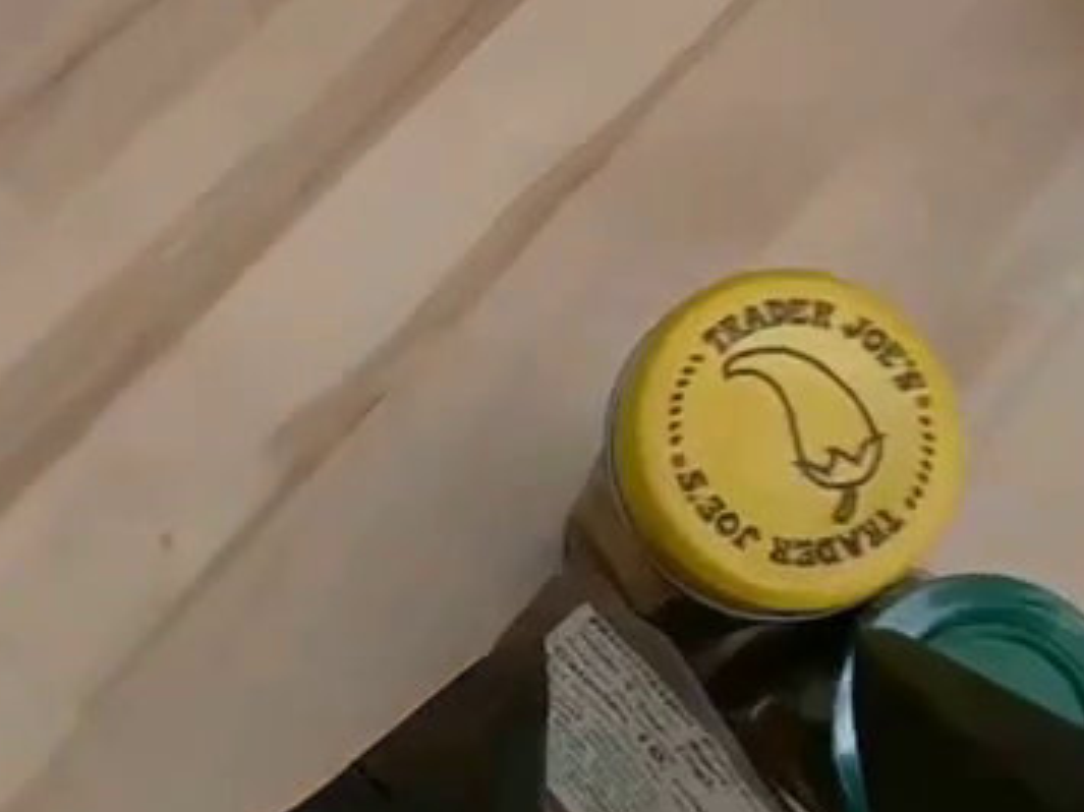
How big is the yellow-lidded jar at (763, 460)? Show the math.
True span ≈ 5.0 cm
Edge pixels: (638, 544), (930, 349)
Span in the image = √((930 − 638)² + (544 − 349)²) = 351 px
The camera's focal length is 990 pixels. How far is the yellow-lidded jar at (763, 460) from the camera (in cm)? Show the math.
Distance from the camera = focal length × true span ÷ span in the image = 990 × 5.0 ÷ 351 = 14.1 cm
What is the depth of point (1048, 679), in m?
0.132
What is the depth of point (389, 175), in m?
0.251
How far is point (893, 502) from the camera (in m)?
0.135
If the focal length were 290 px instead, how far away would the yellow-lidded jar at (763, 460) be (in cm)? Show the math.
Distance from the camera = focal length × true span ÷ span in the image = 290 × 5.0 ÷ 351 = 4.1 cm
